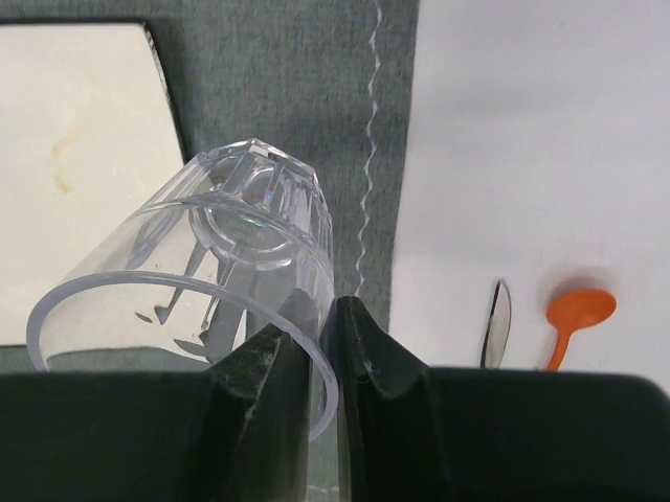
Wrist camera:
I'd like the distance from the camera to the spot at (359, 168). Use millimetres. Around 246 millimetres.
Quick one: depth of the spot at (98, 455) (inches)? The depth is 1.2 inches.
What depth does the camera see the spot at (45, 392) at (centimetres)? It's roughly 3.2 centimetres from the lens.
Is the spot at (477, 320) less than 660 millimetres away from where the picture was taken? yes
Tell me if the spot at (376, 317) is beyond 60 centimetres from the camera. no
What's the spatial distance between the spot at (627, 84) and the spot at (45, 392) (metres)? Just about 0.282 metres.
